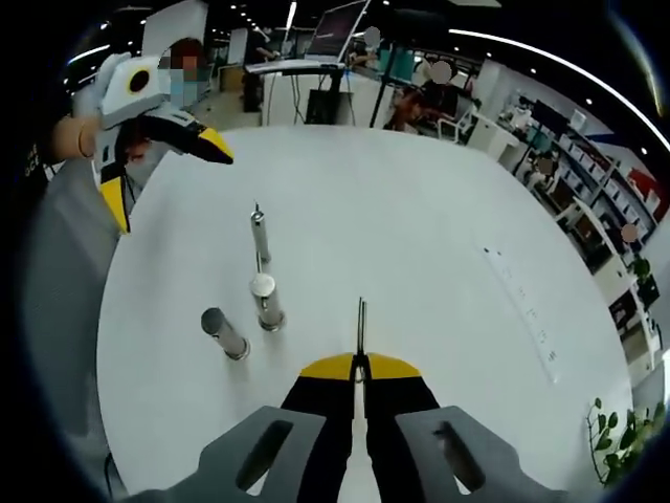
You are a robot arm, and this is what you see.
Q1. What's the camera's distance to the surface at <328, 135> in centimetres?
A1. 48.6

Q2. Tell me which of the surface at <223, 167> and the surface at <520, 293> is more distant from the lens.
A2. surface at <223, 167>

Q3. What's the camera depth reading for the surface at <328, 190> in centimetres?
A3. 33.8

